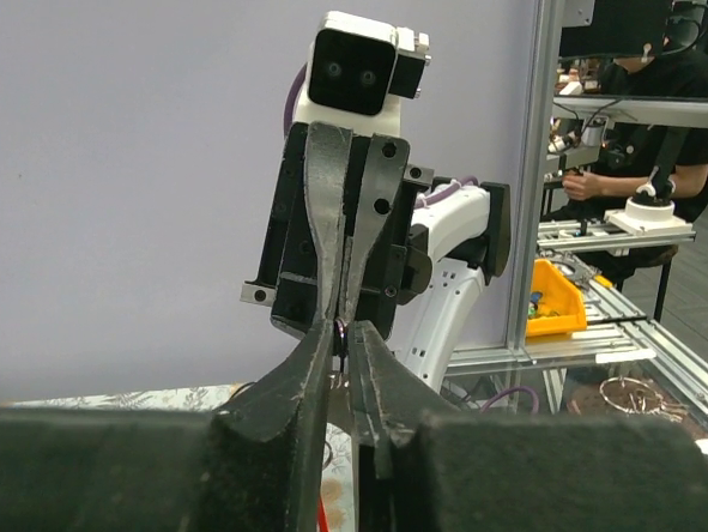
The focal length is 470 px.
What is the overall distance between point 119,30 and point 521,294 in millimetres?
733

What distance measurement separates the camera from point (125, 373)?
2.765 feet

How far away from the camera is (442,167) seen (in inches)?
28.95

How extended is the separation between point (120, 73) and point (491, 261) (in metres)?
0.565

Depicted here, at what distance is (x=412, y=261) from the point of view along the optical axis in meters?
0.351

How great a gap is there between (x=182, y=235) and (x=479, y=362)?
55.0 centimetres

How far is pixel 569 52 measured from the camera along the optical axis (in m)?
0.776

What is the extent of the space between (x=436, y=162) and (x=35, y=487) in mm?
739

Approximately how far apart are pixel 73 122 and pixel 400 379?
2.442ft

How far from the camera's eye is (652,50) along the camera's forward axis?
2.510 ft

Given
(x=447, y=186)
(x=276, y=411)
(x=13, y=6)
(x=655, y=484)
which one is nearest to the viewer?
(x=655, y=484)

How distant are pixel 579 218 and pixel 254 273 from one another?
1100 millimetres

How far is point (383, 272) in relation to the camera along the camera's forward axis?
0.751 ft

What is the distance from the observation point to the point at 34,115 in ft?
2.158

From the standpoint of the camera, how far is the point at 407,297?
0.360 meters

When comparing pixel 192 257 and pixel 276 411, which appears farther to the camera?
pixel 192 257

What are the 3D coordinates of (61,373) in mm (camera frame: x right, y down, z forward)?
(-533, 195, 833)

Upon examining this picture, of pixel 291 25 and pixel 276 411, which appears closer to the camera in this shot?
pixel 276 411

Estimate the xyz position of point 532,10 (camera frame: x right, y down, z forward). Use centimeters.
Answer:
(25.0, -35.8, 65.3)

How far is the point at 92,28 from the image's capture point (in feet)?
2.034

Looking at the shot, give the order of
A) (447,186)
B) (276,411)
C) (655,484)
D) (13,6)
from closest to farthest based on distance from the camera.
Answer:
(655,484), (276,411), (447,186), (13,6)

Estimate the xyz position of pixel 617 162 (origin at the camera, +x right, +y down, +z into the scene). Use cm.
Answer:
(74.2, -29.2, 131.1)

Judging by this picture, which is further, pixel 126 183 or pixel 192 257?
pixel 192 257
